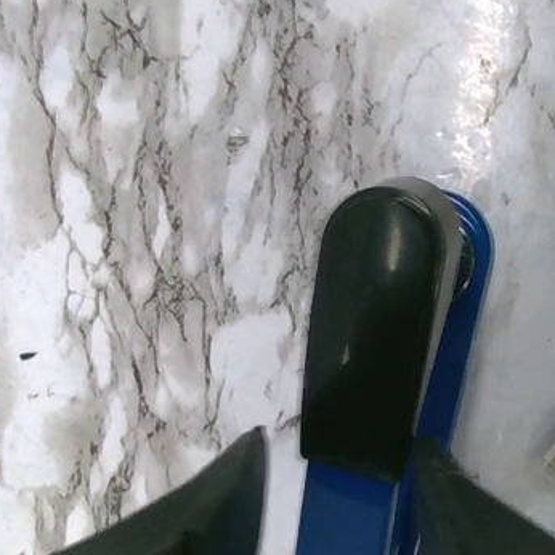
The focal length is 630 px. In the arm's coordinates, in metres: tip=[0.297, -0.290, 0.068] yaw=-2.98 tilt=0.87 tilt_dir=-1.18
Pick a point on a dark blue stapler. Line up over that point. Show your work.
Dark blue stapler: at (406, 249)
Where the gripper would land: (339, 449)
Offset right in the picture ≈ 0.019 m
Offset up in the picture ≈ 0.044 m
Picture right, in the arm's axes = (cos(yaw), sin(yaw)) = (cos(-2.98), sin(-2.98)) = (-0.987, -0.161)
Picture up, in the arm's axes = (-sin(yaw), cos(yaw)) = (0.161, -0.987)
Move = offset right × picture right + offset up × picture up = 0.019 × (-0.987, -0.161) + 0.044 × (0.161, -0.987) = (-0.012, -0.046) m
Goal = tip + move = (0.297, -0.290) + (-0.012, -0.046) = (0.285, -0.336) m
Distance to move = √((-0.012)² + (-0.046)²) = 0.048 m
Lined up before moving (within 0.02 m)? 0.048 ≥ 0.02, so no
